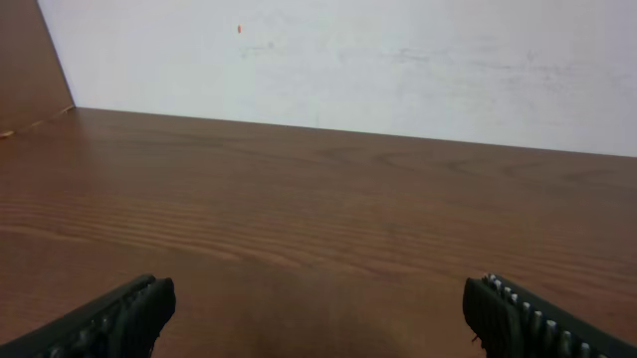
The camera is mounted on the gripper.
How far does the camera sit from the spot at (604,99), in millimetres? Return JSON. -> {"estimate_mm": 548}
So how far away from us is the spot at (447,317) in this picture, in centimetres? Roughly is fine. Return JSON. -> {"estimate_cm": 28}
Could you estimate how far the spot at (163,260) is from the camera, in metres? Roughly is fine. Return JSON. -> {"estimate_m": 0.32}
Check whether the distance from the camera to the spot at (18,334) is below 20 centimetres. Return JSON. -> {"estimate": false}
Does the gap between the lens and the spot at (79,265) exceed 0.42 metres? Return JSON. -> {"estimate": false}
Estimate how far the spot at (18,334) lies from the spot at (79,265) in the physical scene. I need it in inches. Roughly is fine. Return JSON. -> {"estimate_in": 3}
